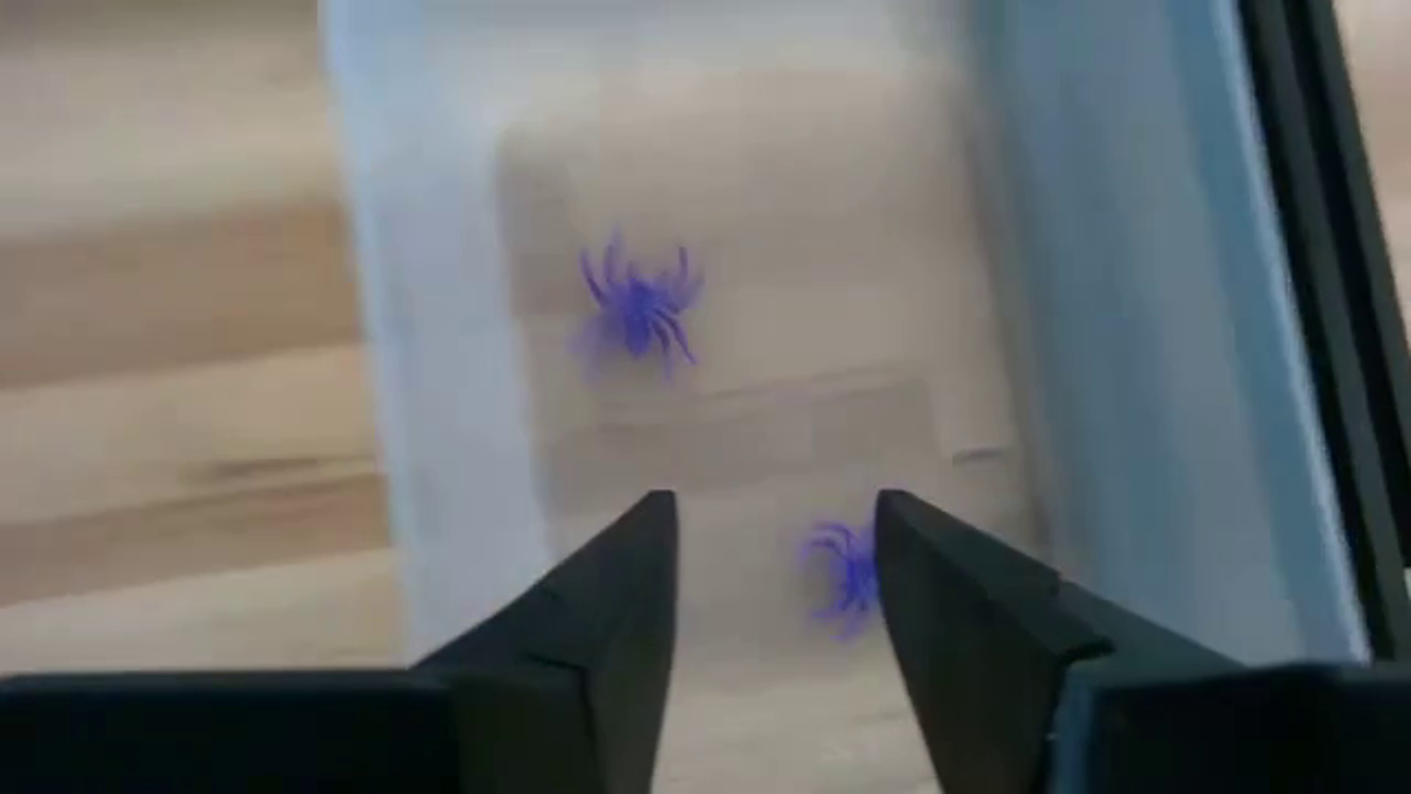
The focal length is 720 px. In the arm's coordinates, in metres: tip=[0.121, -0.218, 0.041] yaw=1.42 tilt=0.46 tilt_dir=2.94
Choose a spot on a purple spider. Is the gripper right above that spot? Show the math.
Purple spider: at (834, 539)
Spot straight below the gripper: (762, 503)
Error right in the picture: about 0.015 m
Error up in the picture: about -0.008 m
Picture right, in the arm's axes = (cos(yaw), sin(yaw)) = (cos(1.42), sin(1.42)) = (0.150, 0.989)
Picture up, in the arm's axes = (-sin(yaw), cos(yaw)) = (-0.989, 0.150)
Move = error right * picture right + error up * picture up = 0.015 * (0.150, 0.989) + (-0.008) * (-0.989, 0.150) = (0.010, 0.014) m
Target = tip + move = (0.121, -0.218) + (0.010, 0.014) = (0.131, -0.204) m
Distance to move = sqrt(0.010^2 + 0.014^2) = 0.017 m
Lined up (within 0.02 m)? 0.017 < 0.02, so yes
